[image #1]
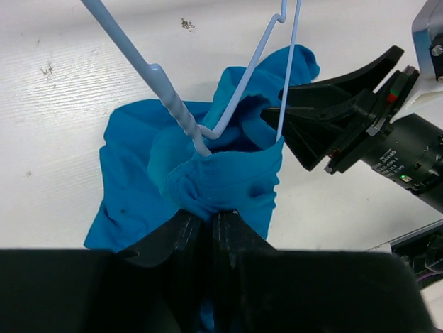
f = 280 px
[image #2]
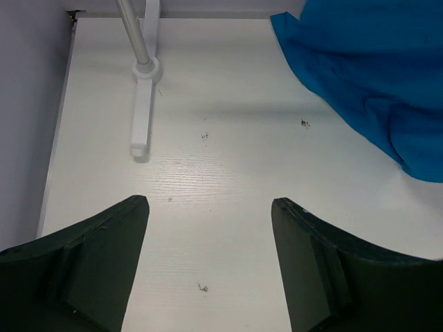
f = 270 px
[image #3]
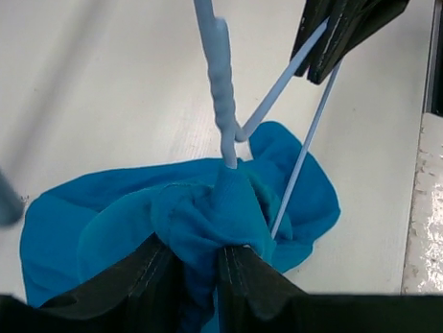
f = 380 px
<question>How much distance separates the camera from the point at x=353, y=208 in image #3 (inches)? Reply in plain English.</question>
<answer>Looks like 17.8 inches.</answer>
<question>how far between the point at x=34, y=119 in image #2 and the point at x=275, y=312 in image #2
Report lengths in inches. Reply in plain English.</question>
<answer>It's about 21.8 inches.</answer>
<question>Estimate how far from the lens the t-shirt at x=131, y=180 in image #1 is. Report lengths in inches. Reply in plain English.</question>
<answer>The camera is 14.9 inches from the t-shirt at x=131, y=180 in image #1.</answer>
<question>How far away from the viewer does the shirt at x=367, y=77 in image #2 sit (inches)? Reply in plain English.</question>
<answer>Somewhere near 20.6 inches.</answer>
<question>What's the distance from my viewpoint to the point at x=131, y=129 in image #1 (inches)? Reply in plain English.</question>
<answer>14.5 inches.</answer>
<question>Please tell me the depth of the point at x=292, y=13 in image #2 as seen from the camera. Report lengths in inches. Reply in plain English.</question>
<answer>The depth is 24.2 inches.</answer>
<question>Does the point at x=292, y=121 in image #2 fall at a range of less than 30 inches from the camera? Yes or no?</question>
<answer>Yes</answer>
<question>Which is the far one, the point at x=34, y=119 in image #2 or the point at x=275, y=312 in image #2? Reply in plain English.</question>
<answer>The point at x=34, y=119 in image #2 is deeper.</answer>
